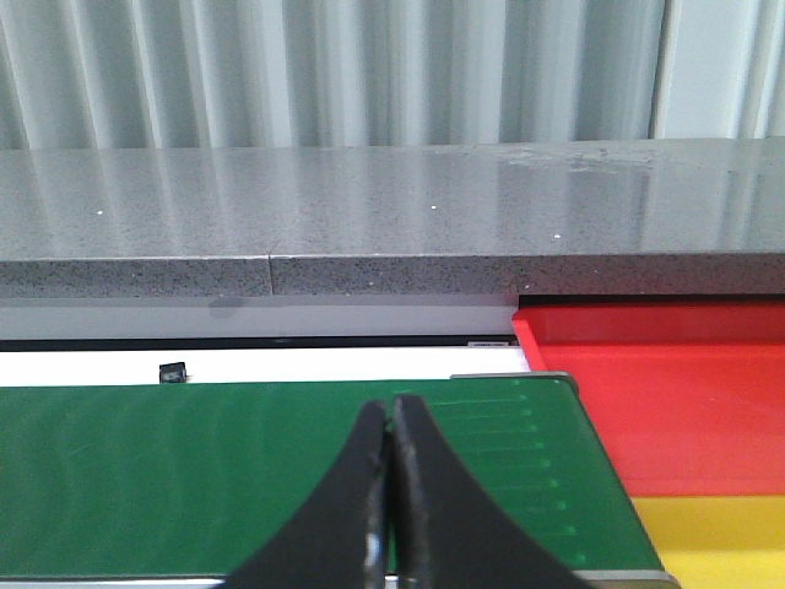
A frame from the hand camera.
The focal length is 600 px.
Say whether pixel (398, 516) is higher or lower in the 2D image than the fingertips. Pixel (398, 516) is lower in the 2D image.
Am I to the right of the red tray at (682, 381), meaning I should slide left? No.
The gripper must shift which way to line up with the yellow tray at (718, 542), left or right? Right, no doubt.
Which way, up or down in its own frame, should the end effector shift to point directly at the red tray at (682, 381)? Shift down.
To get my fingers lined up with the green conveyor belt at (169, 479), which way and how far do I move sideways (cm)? Probably 11.3 centimeters left.
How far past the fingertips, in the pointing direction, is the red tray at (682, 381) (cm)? Close to 33.4 centimeters.
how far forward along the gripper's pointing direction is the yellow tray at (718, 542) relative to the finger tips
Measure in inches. 6.3 inches along the approach axis.
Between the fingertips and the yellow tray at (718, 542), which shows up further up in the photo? The fingertips are further up in the photo.
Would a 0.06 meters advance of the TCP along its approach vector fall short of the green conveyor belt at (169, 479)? Yes.
